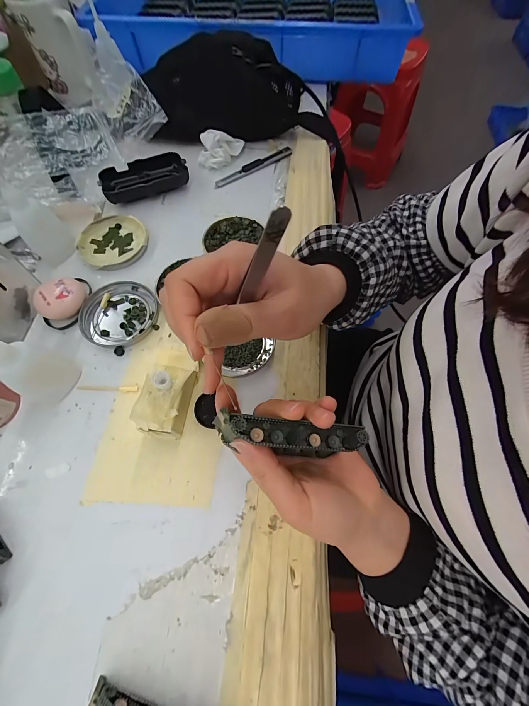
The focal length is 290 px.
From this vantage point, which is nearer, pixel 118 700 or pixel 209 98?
pixel 118 700

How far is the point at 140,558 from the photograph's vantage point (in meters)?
0.223

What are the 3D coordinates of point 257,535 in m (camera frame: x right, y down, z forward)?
(-0.005, 0.147, 0.230)

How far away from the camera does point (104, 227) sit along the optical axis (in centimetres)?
36.4

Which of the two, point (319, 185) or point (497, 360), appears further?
point (319, 185)

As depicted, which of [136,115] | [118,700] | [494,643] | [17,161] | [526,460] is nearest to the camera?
[526,460]

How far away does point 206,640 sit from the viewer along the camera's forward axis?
20.4cm

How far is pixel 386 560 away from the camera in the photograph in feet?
0.667

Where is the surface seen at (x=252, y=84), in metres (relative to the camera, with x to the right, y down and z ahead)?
(-0.017, -0.366, 0.391)

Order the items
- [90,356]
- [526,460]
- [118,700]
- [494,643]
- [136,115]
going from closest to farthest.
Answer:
[526,460], [118,700], [494,643], [90,356], [136,115]

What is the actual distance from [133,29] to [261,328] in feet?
2.057

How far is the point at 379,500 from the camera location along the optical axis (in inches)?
8.46

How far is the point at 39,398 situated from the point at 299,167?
42.8 cm

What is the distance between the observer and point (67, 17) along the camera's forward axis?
388 mm

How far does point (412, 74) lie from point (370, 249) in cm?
159.8

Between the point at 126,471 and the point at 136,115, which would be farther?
the point at 136,115

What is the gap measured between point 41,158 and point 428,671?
66.5 centimetres

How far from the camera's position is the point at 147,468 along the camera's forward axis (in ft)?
0.818

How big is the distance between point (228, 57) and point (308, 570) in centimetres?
56.2

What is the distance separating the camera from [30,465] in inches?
9.85

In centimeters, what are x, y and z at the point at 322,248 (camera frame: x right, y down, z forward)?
(4.9, -8.8, 24.2)

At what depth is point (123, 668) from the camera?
0.650ft

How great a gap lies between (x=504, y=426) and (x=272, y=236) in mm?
178
